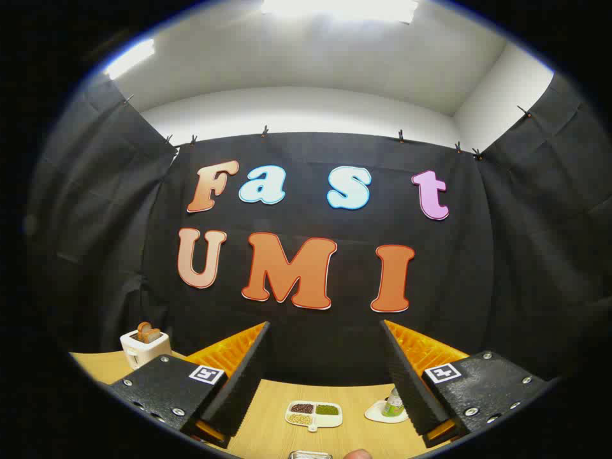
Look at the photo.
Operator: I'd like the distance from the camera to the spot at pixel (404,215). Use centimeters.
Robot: Roughly 79.6 centimeters.
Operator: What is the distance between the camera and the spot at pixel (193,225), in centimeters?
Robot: I'd say 92.1 centimeters.
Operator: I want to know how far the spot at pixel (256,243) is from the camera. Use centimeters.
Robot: Roughly 84.2 centimeters.
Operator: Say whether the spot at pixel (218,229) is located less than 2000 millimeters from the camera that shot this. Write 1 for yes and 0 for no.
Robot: 1
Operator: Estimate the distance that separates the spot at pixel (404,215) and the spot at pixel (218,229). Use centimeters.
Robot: Somewhere around 81.3 centimeters.
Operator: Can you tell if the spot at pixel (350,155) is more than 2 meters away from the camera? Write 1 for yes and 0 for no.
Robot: 0
